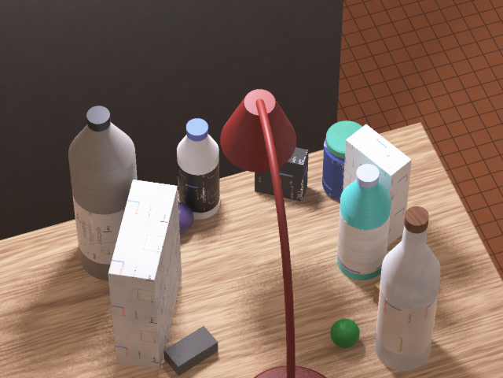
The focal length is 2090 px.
What's the distance to the block @ column 191, row 350 from the camera position? I need it in cm. Tell me briefly. Answer: Close to 281 cm.
Tell me the distance from the viewpoint to the bottle @ column 408, row 297. I need it in cm. Tell me briefly. Answer: 267 cm.
Let me check the distance from the ball @ column 345, row 333 to the point at column 366, row 211. I need it in cm. Tell me briefly. Answer: roughly 17 cm
